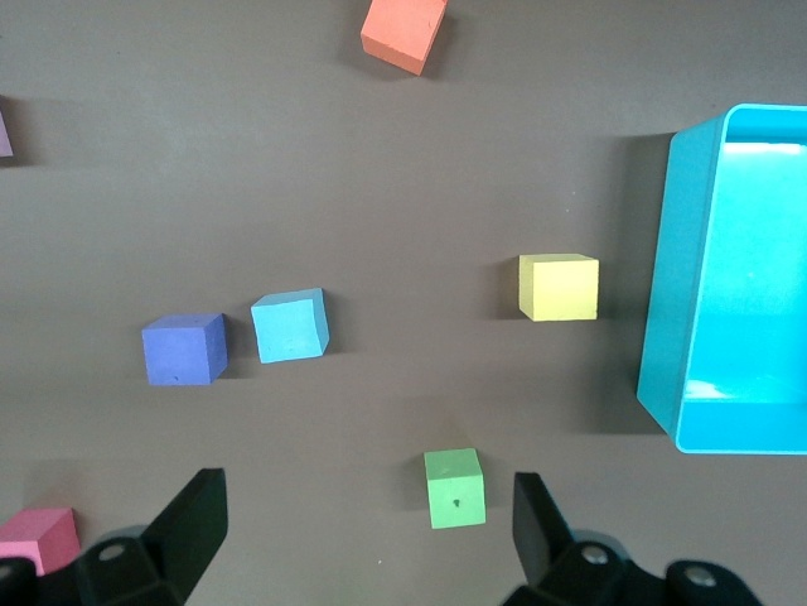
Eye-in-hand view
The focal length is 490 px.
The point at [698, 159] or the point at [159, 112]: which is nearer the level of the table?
point at [159, 112]
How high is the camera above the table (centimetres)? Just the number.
52.7
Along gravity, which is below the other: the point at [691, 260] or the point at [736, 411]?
point at [736, 411]
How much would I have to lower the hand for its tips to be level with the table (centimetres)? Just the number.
37.9
